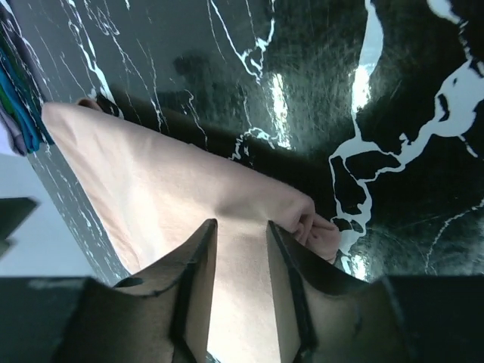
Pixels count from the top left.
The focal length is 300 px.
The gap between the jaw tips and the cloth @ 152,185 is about 61mm.
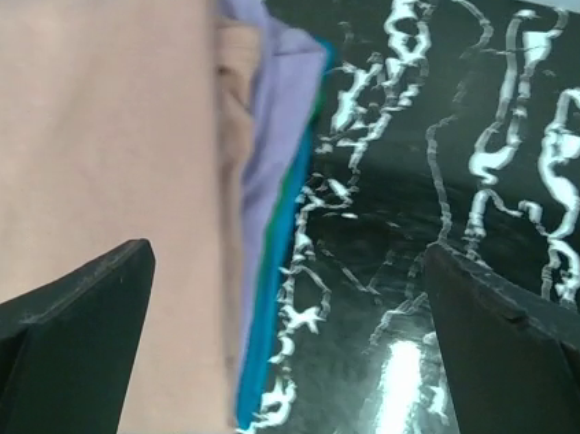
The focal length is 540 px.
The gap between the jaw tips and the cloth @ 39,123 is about 155mm.
